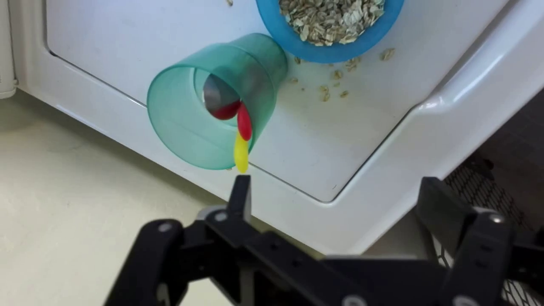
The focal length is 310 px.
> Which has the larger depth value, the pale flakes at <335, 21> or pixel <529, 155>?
pixel <529, 155>
